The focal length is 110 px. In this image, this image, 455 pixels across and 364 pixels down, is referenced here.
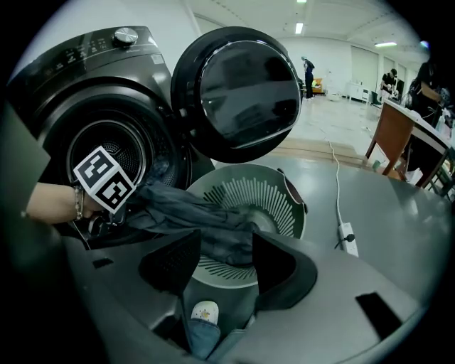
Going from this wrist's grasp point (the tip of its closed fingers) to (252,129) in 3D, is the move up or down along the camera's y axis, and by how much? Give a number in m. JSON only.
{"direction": "up", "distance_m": 0.209}

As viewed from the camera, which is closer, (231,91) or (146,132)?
(231,91)

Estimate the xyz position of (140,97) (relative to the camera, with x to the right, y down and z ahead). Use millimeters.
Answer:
(-225, -213, 191)

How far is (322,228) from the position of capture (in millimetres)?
353

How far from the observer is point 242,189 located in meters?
0.433

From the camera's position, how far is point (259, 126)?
0.315 meters

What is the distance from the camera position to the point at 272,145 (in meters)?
0.441

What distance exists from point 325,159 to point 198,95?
1.028 m

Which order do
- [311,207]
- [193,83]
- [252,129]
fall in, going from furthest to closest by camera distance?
[311,207], [252,129], [193,83]

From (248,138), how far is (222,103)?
0.129 meters

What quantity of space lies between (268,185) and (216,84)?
333mm

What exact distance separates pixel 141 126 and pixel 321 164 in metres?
1.158

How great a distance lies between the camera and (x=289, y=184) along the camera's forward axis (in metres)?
0.276

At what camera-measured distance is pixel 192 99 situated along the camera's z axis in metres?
0.226

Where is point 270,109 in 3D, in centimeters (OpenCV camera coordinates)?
(14.0, -22.6, 29.4)

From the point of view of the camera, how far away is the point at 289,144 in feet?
3.245

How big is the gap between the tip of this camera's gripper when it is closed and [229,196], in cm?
35.1

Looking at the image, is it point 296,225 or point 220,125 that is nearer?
point 296,225

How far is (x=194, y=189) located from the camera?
355 mm

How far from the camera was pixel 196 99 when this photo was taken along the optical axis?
0.735 feet

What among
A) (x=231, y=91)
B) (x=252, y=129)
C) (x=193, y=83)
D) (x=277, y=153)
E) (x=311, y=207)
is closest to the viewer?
(x=193, y=83)

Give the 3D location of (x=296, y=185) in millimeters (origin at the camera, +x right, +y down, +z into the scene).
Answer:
(387, 32, 539)

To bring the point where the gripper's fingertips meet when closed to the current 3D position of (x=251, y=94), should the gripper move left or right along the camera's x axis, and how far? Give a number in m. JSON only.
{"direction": "right", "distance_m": 0.078}

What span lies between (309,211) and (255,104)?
503mm

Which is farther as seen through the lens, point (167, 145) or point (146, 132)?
point (146, 132)

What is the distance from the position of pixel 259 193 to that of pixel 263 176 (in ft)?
0.330

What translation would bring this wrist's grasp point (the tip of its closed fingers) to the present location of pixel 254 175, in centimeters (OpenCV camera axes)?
(9.9, -6.8, 25.1)
